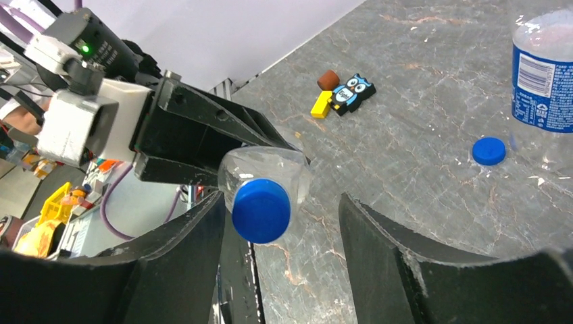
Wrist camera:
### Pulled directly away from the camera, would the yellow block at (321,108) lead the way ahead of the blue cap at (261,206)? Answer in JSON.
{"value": "yes"}

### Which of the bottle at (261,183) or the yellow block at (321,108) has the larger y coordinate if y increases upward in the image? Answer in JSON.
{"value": "the yellow block"}

